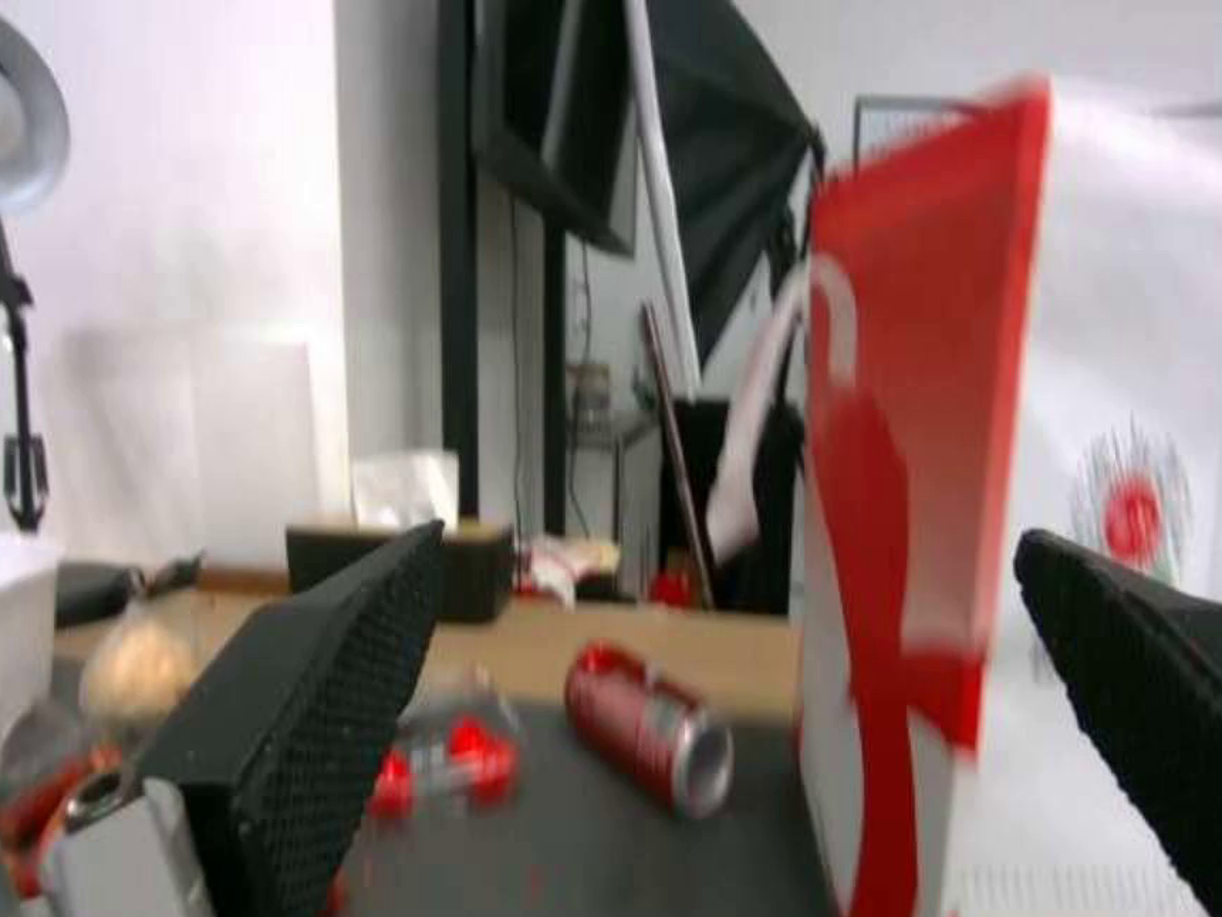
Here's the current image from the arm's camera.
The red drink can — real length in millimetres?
146
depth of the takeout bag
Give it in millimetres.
238
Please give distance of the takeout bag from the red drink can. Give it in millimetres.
268
